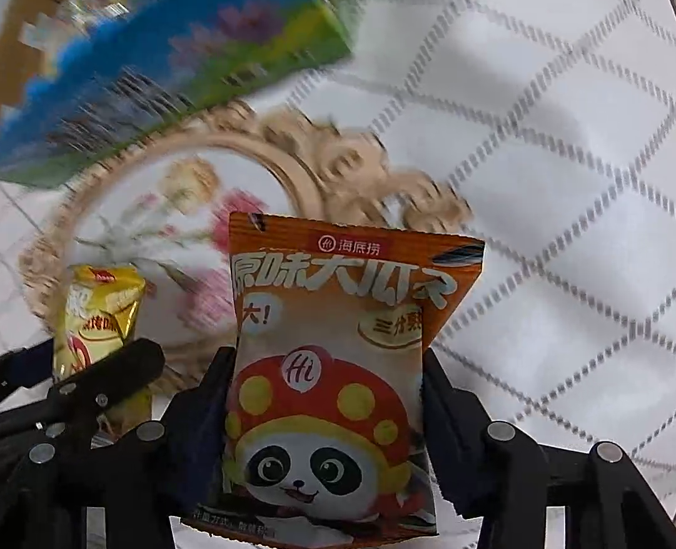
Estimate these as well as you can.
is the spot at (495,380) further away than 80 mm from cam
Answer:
Yes.
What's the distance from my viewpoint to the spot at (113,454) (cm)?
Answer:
The depth is 6.7 cm.
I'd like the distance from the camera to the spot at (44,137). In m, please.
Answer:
Estimated at 0.212 m.
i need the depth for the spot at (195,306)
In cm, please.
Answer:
Roughly 22.4 cm.
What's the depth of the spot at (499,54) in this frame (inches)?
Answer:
Around 5.8 in.
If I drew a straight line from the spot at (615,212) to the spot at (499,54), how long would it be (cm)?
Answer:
Roughly 8.8 cm.
